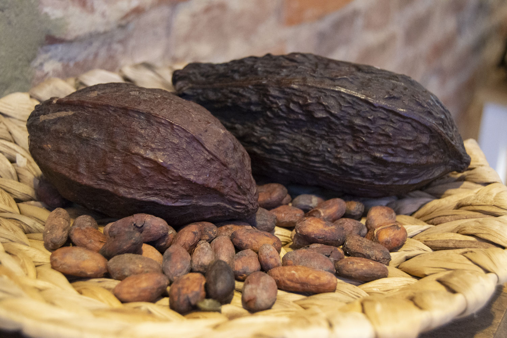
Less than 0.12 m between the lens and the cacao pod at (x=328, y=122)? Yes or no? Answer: no
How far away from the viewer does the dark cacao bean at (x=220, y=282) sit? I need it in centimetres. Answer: roughly 18.3 cm
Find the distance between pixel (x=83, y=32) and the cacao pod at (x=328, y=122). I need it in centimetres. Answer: roughly 14.2 cm
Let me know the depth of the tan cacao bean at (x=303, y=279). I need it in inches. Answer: roughly 7.7 in
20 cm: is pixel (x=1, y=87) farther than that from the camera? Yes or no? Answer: yes
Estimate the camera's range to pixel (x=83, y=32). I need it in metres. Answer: roughly 0.287 m
